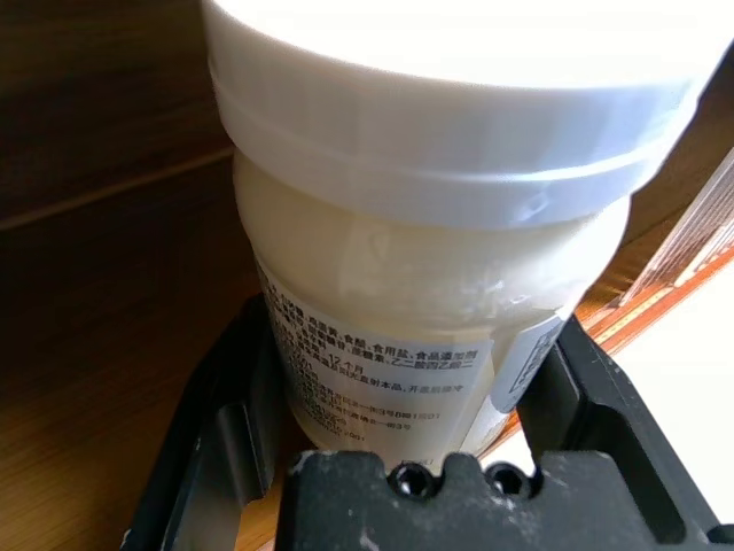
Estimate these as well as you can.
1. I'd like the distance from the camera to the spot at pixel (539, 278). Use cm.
That's 5.6 centimeters.
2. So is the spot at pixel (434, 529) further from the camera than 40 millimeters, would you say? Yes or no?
Yes.
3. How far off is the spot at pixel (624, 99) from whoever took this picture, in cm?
About 4.5 centimeters from the camera.
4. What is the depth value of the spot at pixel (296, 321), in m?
I'd estimate 0.064 meters.
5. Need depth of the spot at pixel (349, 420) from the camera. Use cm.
Around 7.6 centimeters.
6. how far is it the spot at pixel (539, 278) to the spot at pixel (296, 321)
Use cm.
Best guess: 3.3 centimeters.
